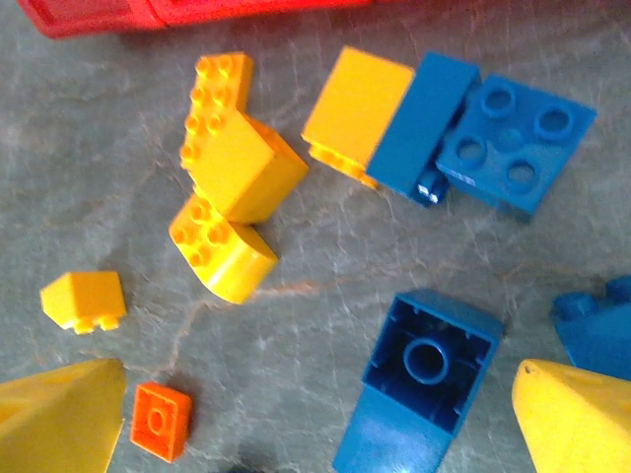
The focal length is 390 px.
Someone directly in front of the camera, looking back at it, wants to face the studded blue brick at (x=437, y=344). Should they turn left or right?
Answer:
left
Suppose the image is a map with north at the bottom. Is the yellow brick at (x=367, y=86) north of the studded blue brick at (x=437, y=344)?
Answer:
no
Scanning this photo from top to bottom, which of the yellow brick at (x=367, y=86) or the studded blue brick at (x=437, y=344) do you reach last?
Answer:
the studded blue brick
